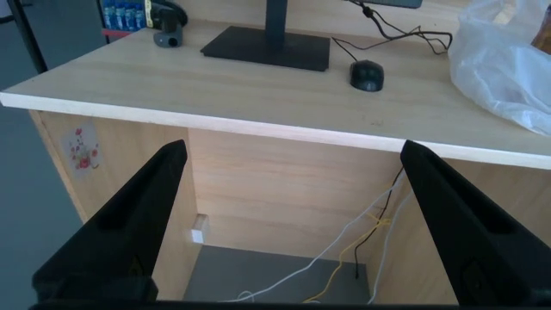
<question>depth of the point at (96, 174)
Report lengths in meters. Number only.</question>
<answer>0.485</answer>
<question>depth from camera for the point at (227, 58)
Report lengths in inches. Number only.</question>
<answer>18.9</answer>
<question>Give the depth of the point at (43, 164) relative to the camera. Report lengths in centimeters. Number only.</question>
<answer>141.3</answer>
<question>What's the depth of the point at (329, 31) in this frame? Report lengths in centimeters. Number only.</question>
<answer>71.6</answer>
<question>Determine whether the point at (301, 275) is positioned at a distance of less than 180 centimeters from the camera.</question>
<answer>yes</answer>
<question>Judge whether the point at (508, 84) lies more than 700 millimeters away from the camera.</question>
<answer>no</answer>
